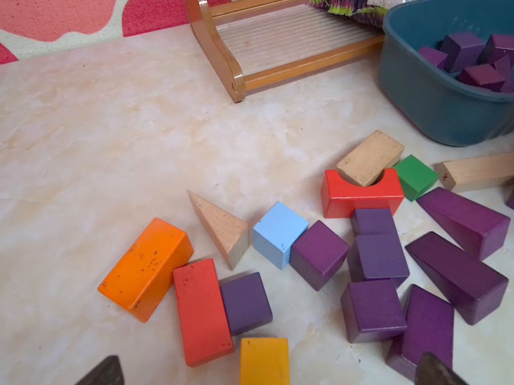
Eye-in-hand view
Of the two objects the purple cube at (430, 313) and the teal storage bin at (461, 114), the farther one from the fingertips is the teal storage bin.
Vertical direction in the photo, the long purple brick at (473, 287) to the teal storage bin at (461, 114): up.
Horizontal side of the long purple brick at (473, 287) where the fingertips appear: left
